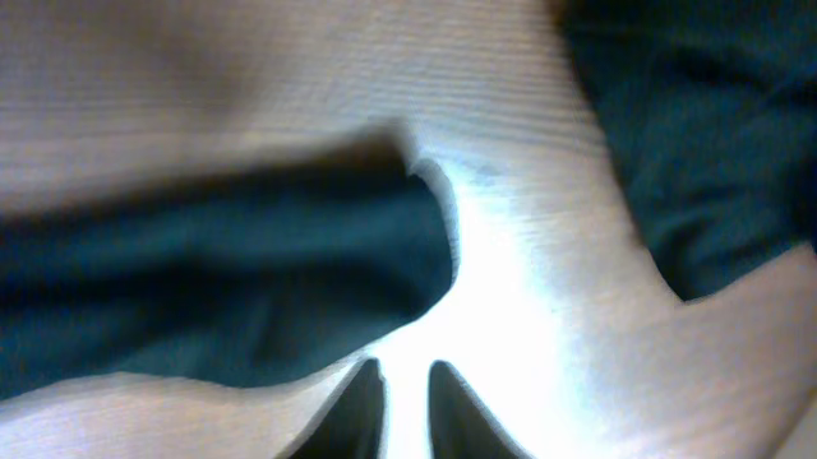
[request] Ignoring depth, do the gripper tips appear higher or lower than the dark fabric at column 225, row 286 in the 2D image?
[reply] The gripper tips are lower in the 2D image.
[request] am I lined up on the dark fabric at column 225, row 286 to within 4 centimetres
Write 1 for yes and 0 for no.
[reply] 0
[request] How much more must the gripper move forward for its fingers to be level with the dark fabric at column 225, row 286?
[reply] 43 millimetres in the pointing direction.
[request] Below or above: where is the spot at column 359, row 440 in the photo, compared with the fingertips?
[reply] The spot at column 359, row 440 appears below the fingertips in the photo.
